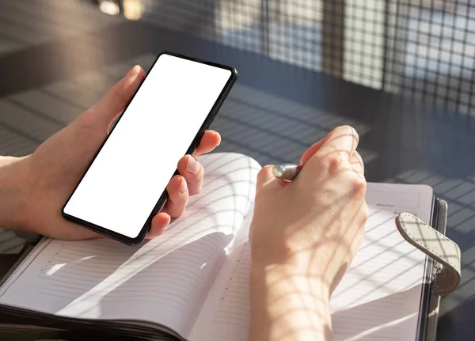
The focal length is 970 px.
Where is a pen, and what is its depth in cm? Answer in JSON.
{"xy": [286, 171], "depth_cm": 75.6}
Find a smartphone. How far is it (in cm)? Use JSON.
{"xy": [149, 147], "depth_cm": 83.5}
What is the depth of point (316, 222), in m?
0.733
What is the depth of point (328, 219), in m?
0.736
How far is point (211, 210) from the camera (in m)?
0.832
